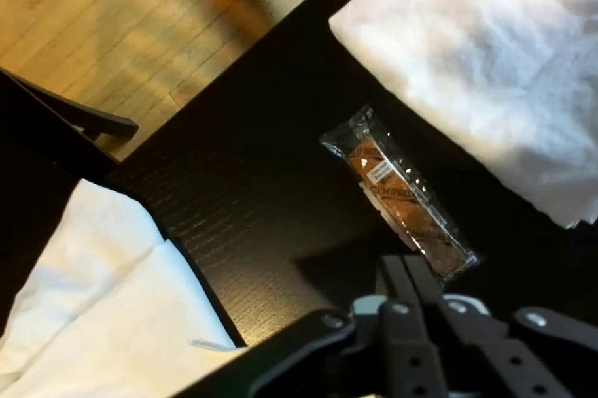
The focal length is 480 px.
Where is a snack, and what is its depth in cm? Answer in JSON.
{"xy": [399, 193], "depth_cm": 37.8}
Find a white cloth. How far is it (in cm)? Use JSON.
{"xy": [559, 81], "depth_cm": 37.2}
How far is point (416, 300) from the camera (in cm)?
13.6
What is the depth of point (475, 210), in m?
0.389
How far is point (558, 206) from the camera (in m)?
0.364
